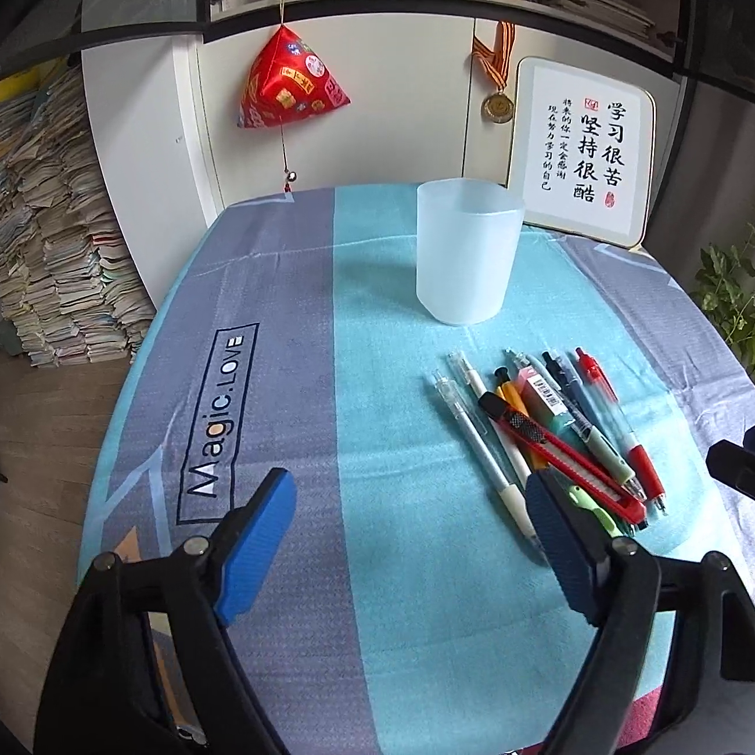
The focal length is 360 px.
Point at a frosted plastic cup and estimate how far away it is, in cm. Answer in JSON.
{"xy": [467, 250], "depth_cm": 22.2}
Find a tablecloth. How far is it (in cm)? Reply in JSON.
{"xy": [274, 325], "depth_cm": 26.8}
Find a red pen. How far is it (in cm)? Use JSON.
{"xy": [619, 421], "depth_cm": 21.5}
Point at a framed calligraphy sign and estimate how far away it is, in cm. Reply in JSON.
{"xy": [583, 150], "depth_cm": 34.4}
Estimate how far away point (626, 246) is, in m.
0.386
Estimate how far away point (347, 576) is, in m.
0.155
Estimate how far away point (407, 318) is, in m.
0.278
